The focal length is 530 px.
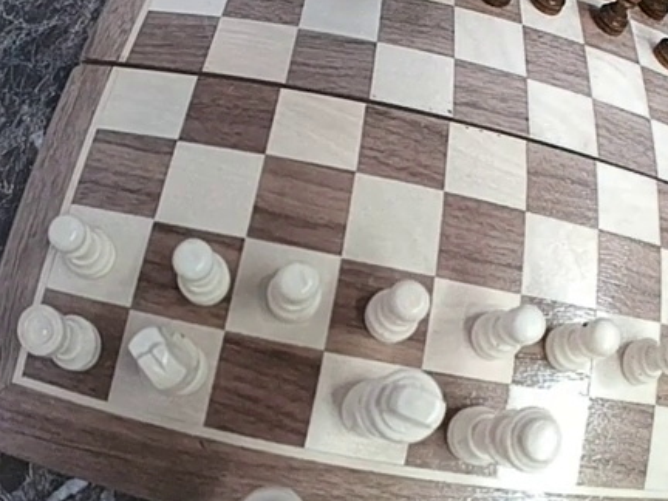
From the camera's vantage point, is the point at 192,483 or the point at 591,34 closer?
the point at 192,483

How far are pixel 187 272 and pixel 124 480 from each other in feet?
0.222

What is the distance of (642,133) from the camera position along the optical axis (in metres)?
0.196

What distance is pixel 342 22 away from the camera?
19.5 cm

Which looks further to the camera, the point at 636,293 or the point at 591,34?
the point at 591,34

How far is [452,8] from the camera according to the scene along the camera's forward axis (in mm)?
204

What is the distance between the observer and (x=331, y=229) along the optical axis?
0.169 metres

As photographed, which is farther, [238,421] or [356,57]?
[356,57]

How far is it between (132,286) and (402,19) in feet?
0.475

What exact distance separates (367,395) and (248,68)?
12.0 cm

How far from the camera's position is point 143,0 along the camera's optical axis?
0.626 ft

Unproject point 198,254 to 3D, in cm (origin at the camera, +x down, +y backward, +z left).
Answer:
(0.1, -13.5, 3.5)

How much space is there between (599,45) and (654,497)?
0.185 metres

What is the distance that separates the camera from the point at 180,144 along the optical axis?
17.3 cm

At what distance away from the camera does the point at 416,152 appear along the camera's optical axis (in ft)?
0.591

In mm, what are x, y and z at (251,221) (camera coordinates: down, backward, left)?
(-9, -167, 26)

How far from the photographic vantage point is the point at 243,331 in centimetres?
15.7

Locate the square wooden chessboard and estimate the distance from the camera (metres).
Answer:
(118, 452), 0.142 metres
